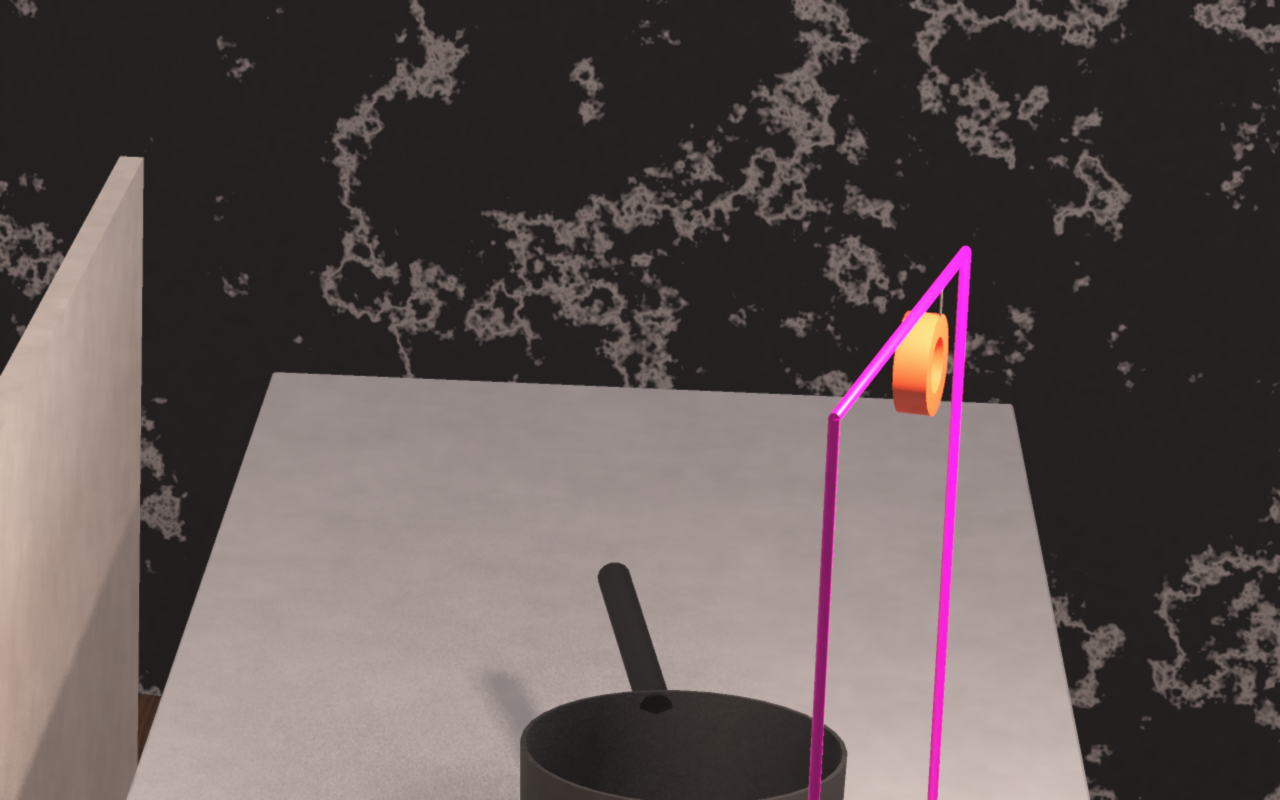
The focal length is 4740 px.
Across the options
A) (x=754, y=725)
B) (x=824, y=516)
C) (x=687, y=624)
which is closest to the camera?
(x=824, y=516)

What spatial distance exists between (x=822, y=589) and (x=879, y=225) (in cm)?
310.2

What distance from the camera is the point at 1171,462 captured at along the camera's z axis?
17.905 ft

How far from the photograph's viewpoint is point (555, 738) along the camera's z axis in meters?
2.953

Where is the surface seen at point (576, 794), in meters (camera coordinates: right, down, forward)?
(-0.038, 0.235, 2.823)

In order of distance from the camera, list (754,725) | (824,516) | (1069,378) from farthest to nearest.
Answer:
(1069,378), (754,725), (824,516)

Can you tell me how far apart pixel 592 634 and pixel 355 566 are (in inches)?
8.85

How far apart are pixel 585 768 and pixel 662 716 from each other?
5.9cm

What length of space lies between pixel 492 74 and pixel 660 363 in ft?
1.287

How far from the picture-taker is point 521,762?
2884mm

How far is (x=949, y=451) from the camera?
8.938ft

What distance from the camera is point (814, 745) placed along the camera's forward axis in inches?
94.74

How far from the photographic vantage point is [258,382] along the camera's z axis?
18.713 ft

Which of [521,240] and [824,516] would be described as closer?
[824,516]

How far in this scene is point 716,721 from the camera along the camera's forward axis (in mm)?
2990

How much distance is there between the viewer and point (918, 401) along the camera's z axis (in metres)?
2.624

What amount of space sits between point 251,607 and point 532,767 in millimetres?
650

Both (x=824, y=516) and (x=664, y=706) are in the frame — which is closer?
(x=824, y=516)

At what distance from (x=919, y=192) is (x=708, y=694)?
2.508 metres

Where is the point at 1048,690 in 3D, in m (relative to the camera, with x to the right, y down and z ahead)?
(0.289, 0.206, 3.360)

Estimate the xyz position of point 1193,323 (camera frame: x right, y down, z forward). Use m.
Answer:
(0.631, -0.087, 5.408)

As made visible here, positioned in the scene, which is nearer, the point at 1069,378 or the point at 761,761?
the point at 761,761

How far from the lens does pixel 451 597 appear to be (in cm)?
350.5
